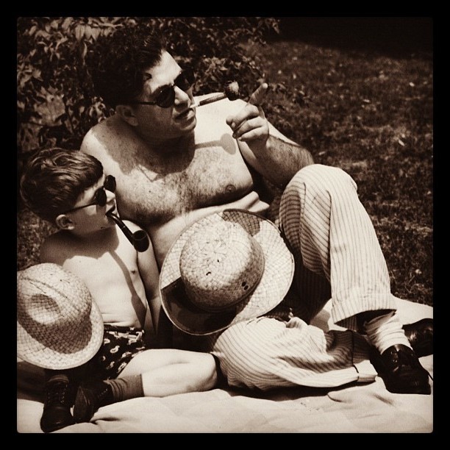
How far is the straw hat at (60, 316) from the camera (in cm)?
246.9
